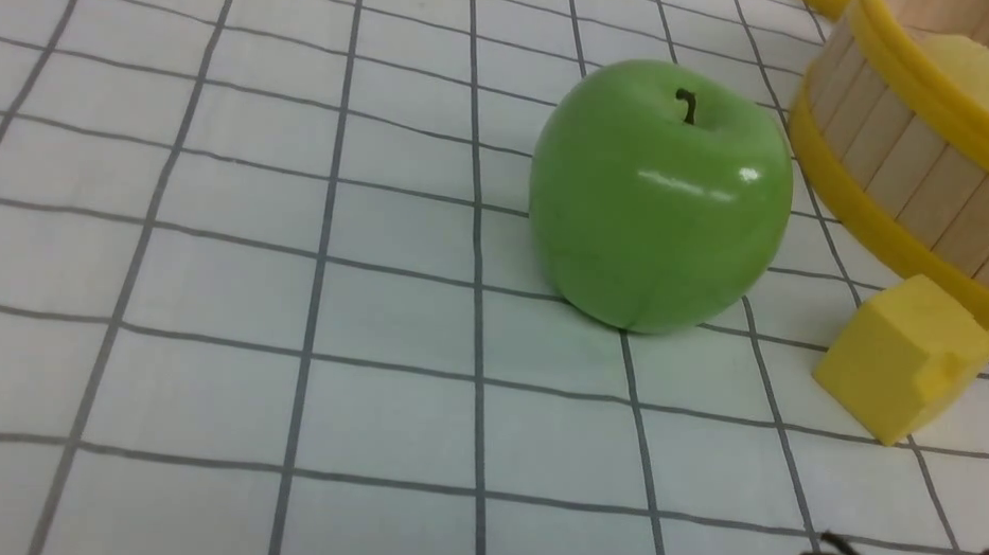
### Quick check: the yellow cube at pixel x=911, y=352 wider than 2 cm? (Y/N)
Y

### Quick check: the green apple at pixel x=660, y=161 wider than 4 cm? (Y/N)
Y

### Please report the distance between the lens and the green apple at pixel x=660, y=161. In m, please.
0.262 m

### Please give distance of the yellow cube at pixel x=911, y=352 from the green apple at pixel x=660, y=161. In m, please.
0.096 m

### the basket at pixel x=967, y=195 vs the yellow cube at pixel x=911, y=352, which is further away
the basket

